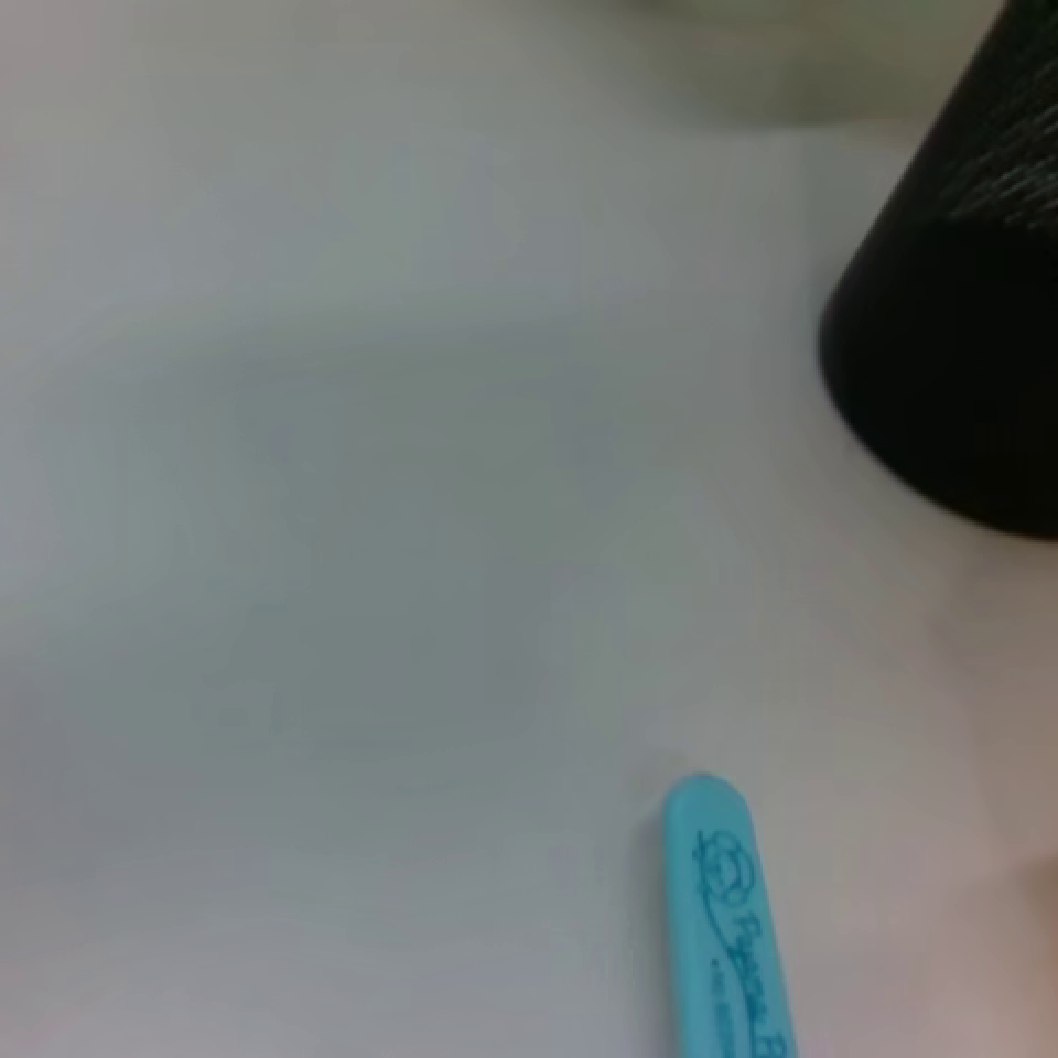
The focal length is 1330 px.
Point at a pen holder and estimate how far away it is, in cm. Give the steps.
Pixel: (984, 329)
Opposite edges: (966, 69), (966, 516)
Apparent size = 516 - 69 = 447 px
Physical size: about 8.2 cm
Depth = focal length * physical size / apparent size = 1330 * 8.2 / 447 = 24.4 cm
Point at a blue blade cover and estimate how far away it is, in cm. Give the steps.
Pixel: (732, 926)
Opposite edges: (667, 925), (770, 912)
Apparent size = sqrt((770 - 667)^2 + (925 - 912)^2) = 104 px
Physical size: about 1.5 cm
Depth = focal length * physical size / apparent size = 1330 * 1.5 / 104 = 19.2 cm
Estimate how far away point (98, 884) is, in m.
0.204
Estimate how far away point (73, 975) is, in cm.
19.7
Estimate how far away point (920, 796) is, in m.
0.230
